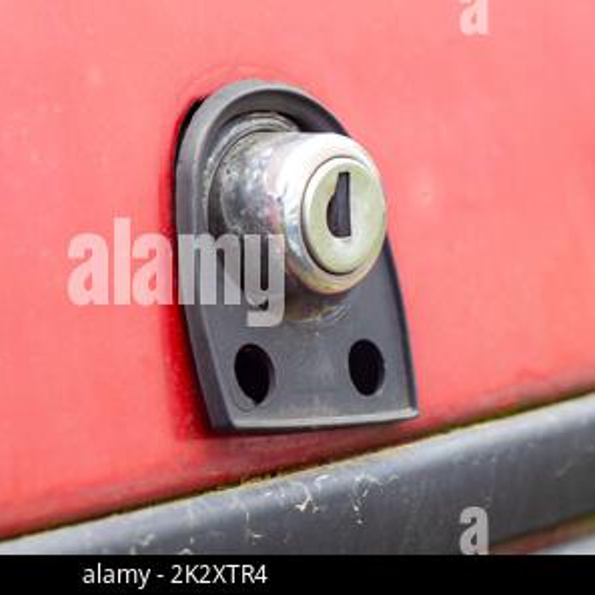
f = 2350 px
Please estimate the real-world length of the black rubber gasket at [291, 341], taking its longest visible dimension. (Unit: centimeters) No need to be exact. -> 5 centimeters
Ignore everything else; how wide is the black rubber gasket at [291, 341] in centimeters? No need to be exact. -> 3 centimeters
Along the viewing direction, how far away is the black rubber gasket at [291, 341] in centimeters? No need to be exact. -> 32 centimeters
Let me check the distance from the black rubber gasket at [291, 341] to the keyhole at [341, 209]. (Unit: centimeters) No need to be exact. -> 2 centimeters
